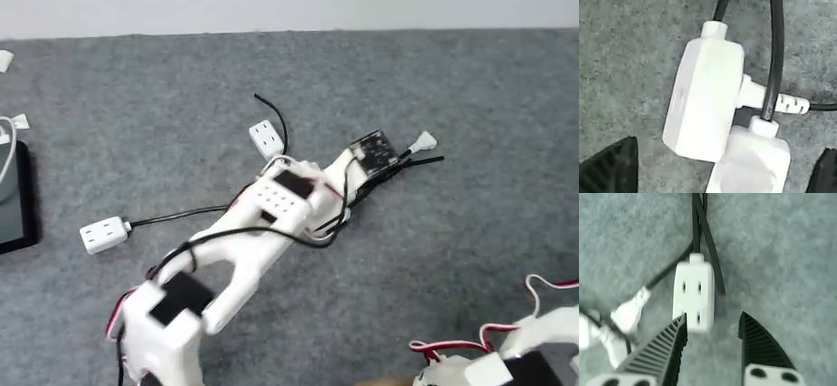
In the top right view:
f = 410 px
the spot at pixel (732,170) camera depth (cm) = 17.8
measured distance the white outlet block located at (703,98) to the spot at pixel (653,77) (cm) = 3.4
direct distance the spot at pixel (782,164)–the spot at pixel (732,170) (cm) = 2.1
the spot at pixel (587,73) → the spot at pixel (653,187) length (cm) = 6.2
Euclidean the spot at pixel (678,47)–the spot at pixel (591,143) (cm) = 6.1
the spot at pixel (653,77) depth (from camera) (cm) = 19.0
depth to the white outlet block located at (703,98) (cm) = 16.7
